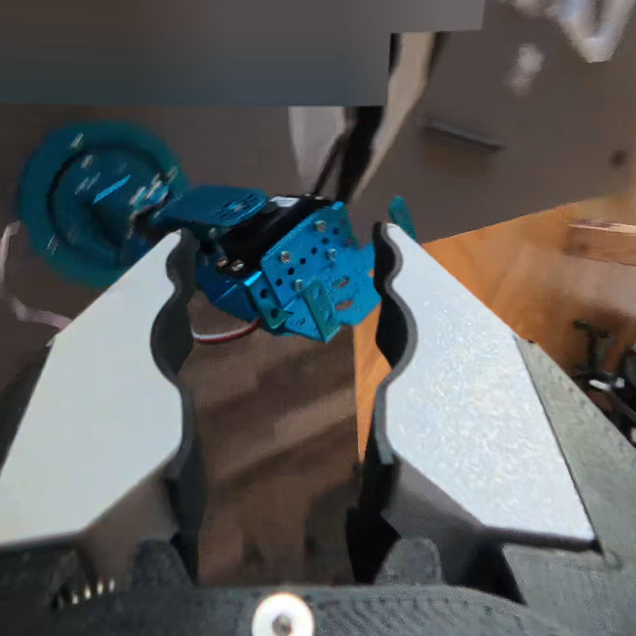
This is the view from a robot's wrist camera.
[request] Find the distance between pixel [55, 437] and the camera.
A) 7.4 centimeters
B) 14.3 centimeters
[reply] A
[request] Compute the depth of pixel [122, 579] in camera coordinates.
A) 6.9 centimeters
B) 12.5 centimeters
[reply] A
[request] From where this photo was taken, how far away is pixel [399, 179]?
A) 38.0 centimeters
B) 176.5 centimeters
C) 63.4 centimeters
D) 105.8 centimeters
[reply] C
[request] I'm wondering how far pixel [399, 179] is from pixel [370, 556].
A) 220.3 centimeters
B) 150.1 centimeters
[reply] A
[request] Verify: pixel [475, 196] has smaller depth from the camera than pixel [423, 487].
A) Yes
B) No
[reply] B
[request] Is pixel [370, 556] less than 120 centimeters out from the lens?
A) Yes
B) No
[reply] B
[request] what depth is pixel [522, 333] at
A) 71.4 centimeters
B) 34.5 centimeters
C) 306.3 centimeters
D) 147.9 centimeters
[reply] C
